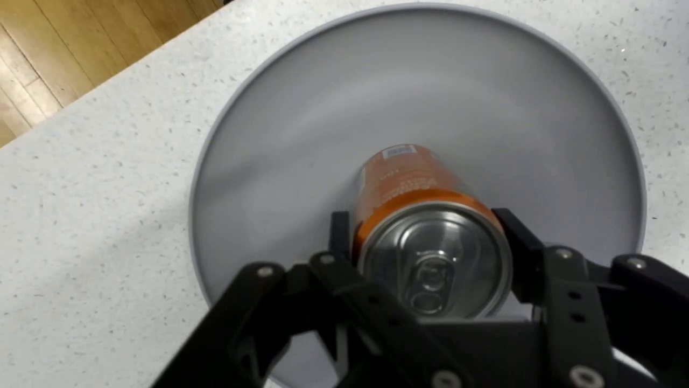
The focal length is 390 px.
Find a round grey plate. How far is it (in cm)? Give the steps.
Position in the image: (436, 76)
Opposite edges: (199, 164), (624, 121)
Span in the image = sqrt((624 - 199)**2 + (164 - 121)**2) = 427 px
Physical span ~ 23.6 cm
Depth = focal length * physical span / span in the image = 390 * 23.6 / 427 = 21.6 cm
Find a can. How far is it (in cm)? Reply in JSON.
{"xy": [429, 247], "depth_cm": 13.7}
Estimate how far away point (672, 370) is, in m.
0.10
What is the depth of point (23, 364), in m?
0.27
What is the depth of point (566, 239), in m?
0.24
